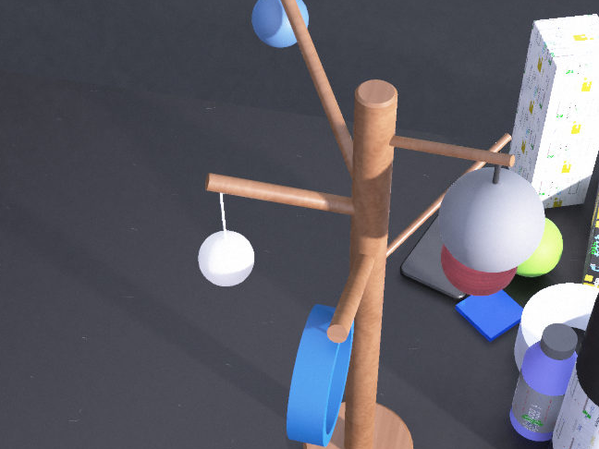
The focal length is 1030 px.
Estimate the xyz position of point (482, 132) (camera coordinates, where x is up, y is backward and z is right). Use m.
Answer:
(0.203, -2.266, 0.404)

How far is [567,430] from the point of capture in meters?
0.869

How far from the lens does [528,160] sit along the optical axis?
112.7 cm

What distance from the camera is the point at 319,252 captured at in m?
1.122

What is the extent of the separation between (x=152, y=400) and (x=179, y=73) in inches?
59.64

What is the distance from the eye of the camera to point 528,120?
1110 mm

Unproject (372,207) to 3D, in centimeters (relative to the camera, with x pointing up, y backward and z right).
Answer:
(1.1, -69.0, 4.9)

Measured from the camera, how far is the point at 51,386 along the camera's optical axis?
1.014 meters

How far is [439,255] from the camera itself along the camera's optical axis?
1106 millimetres

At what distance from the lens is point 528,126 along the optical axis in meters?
1.112

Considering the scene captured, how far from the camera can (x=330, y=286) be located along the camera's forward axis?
3.578 ft

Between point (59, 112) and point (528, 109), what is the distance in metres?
0.570

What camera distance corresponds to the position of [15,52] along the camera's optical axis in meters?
2.477

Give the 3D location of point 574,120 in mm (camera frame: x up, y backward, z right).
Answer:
(107, -1062, 284)
